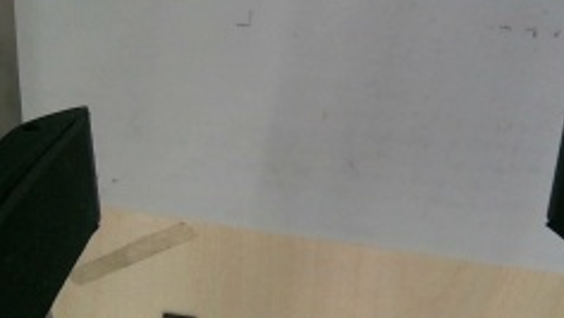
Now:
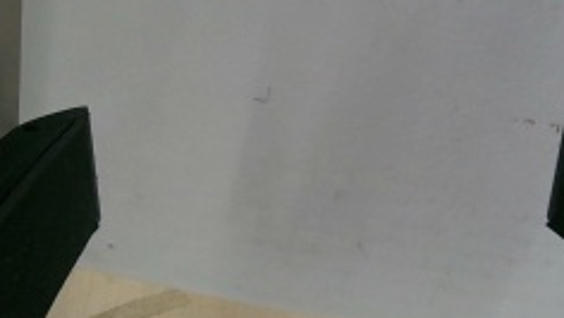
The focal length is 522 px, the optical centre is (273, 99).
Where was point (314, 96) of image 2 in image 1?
[294, 18]
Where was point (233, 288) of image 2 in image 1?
[233, 214]
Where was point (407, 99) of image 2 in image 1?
[385, 14]
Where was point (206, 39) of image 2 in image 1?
out of view
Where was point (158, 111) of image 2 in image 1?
[148, 44]
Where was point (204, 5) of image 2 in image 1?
out of view
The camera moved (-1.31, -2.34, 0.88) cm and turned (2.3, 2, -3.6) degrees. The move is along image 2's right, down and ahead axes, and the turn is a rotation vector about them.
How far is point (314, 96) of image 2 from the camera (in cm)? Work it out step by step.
Match in image 1: (294, 18)
Lens distortion: small
Corrected for the turn = (294, 18) rotated by (-2.3, -2, 3.6) degrees = (280, 40)
Shift in y = 40 - 96 = -56 px
Pixels from centre = 40 - 99 = -59 px
Depth = (focal length * move down - pixels from centre * move ahead) / shift = (522 * (-2.34) - (-59) * 0.88) / (-56) = (-1221.48 - (-51.92)) / (-56) = -1169.56 / (-56) = 20.9 cm
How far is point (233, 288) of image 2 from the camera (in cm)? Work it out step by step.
Match in image 1: (233, 214)
Lens distortion: small
Corrected for the turn = (233, 214) rotated by (-2.3, -2, 3.6) degrees = (206, 233)
Shift in y = 233 - 288 = -55 px
Pixels from centre = 233 - 99 = 134 px
Depth = (focal length * move down - pixels from centre * move ahead) / shift = (522 * (-2.34) - 134 * 0.88) / (-55) = (-1221.48 - 117.92) / (-55) = -1339.4 / (-55) = 24.4 cm
